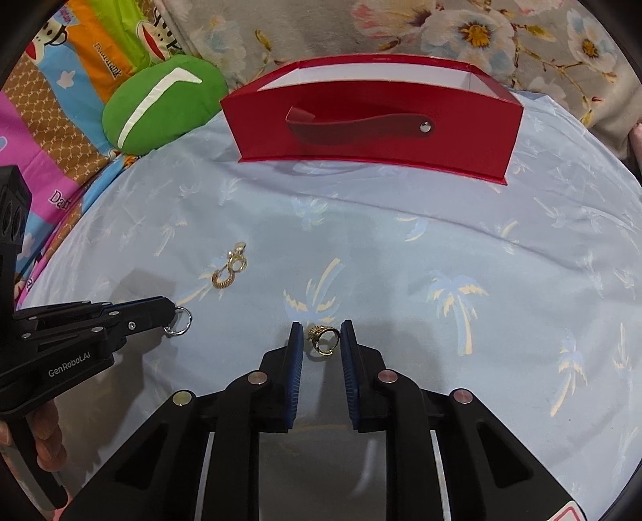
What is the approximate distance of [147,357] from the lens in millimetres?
140

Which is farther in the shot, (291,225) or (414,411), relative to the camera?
(291,225)

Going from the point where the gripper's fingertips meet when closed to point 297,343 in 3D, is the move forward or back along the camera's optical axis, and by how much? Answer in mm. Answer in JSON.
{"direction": "back", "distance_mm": 25}

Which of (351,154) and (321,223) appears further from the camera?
(351,154)

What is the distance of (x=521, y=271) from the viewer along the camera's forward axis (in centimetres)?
13.7

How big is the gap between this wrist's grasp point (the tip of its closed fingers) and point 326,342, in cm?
0.7

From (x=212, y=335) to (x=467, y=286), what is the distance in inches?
6.61

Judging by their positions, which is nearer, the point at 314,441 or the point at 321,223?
the point at 314,441

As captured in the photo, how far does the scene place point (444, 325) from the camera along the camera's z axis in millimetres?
129

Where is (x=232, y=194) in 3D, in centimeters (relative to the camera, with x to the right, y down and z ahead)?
(-9.5, -7.8, 24.2)

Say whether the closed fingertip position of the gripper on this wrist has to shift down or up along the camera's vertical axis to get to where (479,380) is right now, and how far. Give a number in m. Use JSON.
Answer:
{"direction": "down", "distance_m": 0.024}

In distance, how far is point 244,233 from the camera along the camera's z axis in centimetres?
20.1

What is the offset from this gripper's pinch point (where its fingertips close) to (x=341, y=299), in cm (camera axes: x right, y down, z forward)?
(1.0, -1.8, 2.1)

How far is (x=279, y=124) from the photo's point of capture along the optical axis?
0.785ft

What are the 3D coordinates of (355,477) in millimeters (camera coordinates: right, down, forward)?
(16, 100, 87)

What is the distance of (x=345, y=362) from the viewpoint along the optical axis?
95 millimetres

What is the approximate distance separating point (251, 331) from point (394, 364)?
0.284 feet

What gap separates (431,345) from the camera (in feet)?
0.41

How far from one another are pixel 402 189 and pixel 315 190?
0.08m

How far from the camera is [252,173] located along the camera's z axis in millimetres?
266

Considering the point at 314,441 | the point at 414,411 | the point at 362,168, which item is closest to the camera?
the point at 414,411

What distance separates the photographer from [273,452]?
0.10 metres

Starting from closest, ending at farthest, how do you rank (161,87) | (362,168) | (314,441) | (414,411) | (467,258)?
(414,411) → (314,441) → (467,258) → (362,168) → (161,87)

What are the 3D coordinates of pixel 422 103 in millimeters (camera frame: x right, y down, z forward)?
(89, -149, 174)

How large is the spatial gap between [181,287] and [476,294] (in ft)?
0.70

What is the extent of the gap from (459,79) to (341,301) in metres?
0.43

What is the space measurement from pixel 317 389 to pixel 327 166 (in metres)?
0.22
